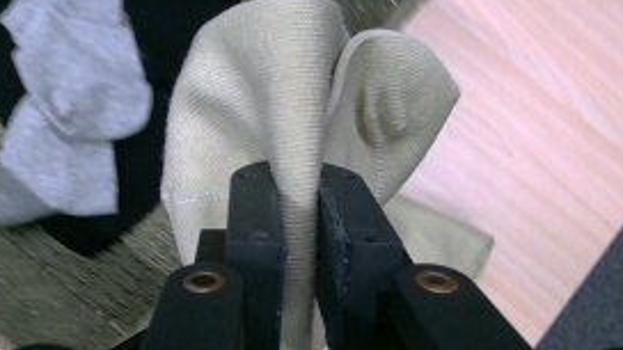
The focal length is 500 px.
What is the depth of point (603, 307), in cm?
96.7
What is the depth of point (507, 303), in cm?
32.7
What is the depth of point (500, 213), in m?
0.333
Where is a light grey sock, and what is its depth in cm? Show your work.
Pixel: (83, 110)
Edges: (21, 79), (146, 85)
Apparent size = √((146 - 21)² + (85 - 79)²) = 125 px
Physical size ≈ 7.5 cm
Distance = focal length × physical size / apparent size = 500 × 7.5 / 125 = 30.0 cm
